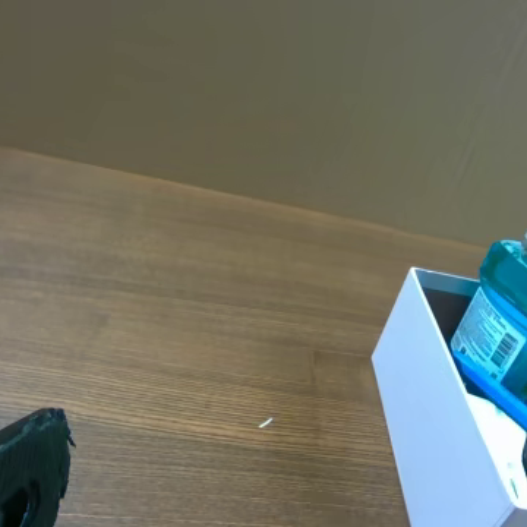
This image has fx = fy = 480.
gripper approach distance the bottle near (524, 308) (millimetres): 190
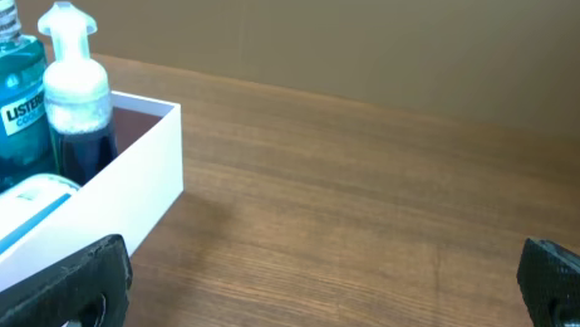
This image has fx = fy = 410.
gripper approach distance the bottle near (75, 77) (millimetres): 205
